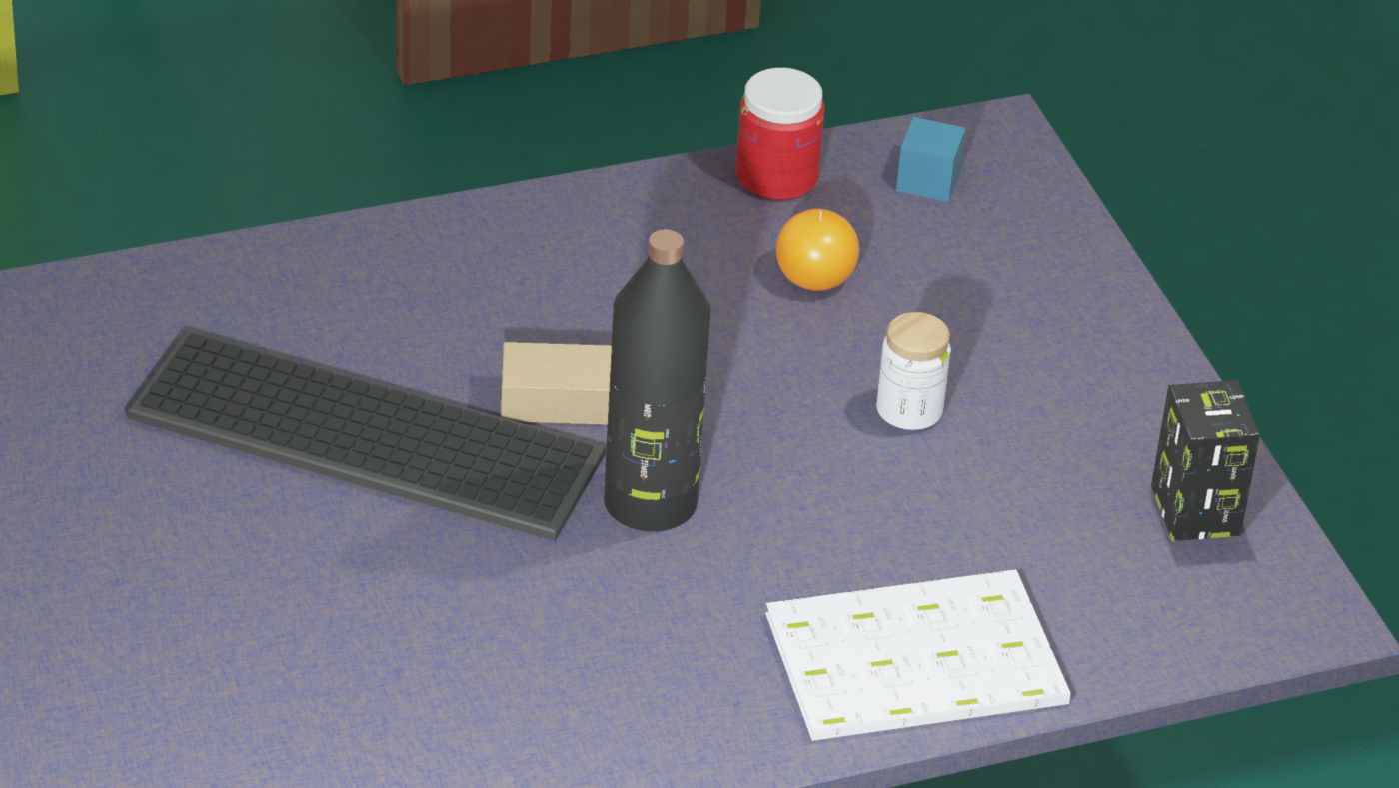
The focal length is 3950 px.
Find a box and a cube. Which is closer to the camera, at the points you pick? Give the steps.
Box: at (1205, 460), depth ≈ 362.4 cm
Cube: at (930, 159), depth ≈ 403.0 cm
Depths: 362.4 < 403.0
Closer to the camera: box
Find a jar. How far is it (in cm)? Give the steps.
Position in the image: (913, 371)
Edge pixels: (906, 428), (921, 313)
Span in the image = sqrt((921 - 906)^2 + (428 - 313)^2) = 116 px
Physical span ≈ 11.2 cm
Depth = focal length * physical span / span in the image = 3950 * 11.2 / 116 = 381.4 cm
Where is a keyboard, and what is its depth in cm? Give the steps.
Position in the image: (369, 434)
Edge pixels: (156, 372), (582, 494)
Span in the image = sqrt((582 - 156)^2 + (494 - 372)^2) = 443 px
Physical span ≈ 43.4 cm
Depth = focal length * physical span / span in the image = 3950 * 43.4 / 443 = 387.0 cm
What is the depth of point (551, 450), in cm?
371.2
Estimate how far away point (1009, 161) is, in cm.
411.5
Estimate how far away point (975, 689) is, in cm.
350.9
